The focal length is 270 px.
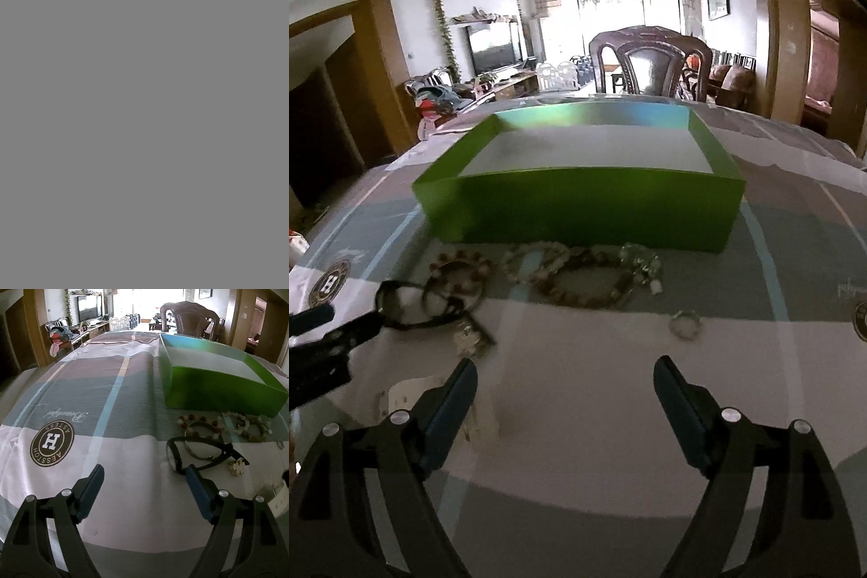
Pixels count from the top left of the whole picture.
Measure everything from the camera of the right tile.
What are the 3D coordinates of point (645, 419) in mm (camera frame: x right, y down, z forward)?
(39, 75, 142)

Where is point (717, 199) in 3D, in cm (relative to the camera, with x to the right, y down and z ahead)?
(10.1, -6.4, 17.2)

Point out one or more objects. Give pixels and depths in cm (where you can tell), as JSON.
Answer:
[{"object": "white card", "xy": [414, 396]}, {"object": "pale bead bracelet", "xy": [532, 260]}, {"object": "brown bead bracelet", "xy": [588, 285]}, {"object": "big green box", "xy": [584, 209], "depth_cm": 20.1}, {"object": "little ring", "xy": [684, 323]}]

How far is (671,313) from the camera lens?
0.183 m

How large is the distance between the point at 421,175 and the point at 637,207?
197 mm

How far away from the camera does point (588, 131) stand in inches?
12.53

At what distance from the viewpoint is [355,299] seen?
22.0 cm

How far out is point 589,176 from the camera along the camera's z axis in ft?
0.578

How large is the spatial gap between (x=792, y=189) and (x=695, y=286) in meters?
0.265

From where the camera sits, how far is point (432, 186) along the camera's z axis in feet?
0.640

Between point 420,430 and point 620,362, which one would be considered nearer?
point 420,430

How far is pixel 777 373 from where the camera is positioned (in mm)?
144

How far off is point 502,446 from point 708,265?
20.0cm

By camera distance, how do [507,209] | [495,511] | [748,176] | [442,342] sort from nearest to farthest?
[495,511] → [442,342] → [507,209] → [748,176]

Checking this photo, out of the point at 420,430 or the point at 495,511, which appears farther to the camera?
the point at 495,511

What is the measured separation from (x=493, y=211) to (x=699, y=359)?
0.191 meters

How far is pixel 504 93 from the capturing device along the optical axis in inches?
122.66

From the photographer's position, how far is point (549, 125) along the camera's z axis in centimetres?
32.8
